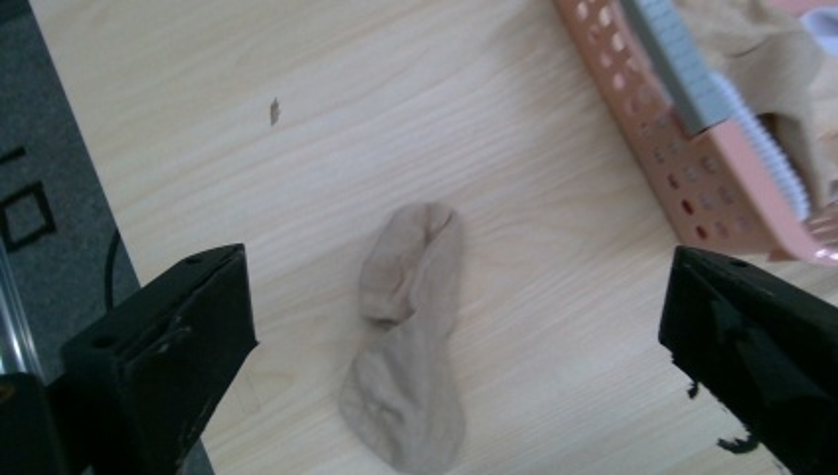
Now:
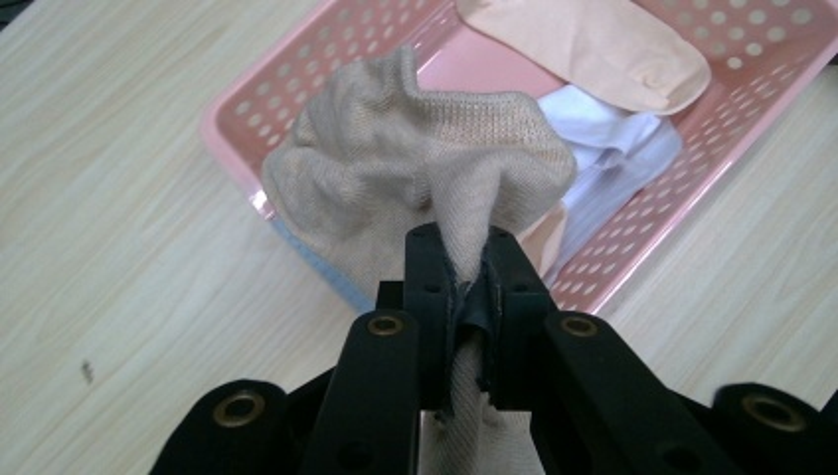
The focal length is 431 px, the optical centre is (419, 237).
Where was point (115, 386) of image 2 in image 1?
[297, 137]
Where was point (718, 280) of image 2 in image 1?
out of view
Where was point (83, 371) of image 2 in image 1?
[271, 110]
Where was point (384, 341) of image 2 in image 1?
on the gripper
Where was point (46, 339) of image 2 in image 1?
[247, 64]
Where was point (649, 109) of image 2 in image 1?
out of view
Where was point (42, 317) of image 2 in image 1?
[251, 42]
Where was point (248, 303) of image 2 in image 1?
[466, 105]
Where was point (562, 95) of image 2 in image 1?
out of view
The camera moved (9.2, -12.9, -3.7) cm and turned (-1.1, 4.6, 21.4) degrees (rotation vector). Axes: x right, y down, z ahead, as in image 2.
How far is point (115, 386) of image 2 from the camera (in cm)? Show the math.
In image 1: (297, 137)
Lens distortion: small
Corrected for the turn = (297, 137) rotated by (1.1, -4.6, -21.4) degrees = (228, 185)
Disparity in y = 185 − 386 = -201 px
Pixels from centre = 185 − 237 = -52 px
Depth = (focal length × move down − pixels from centre × move ahead) ÷ disparity = (431 × (-12.9) − (-52) × (-3.7)) ÷ (-201) = (-5559.9 − 192.4) ÷ (-201) = -5752.3 ÷ (-201) = 28.6 cm
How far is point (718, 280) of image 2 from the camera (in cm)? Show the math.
In image 1: out of view, so can't triangulate
Estimated depth ≈ 29.7 cm
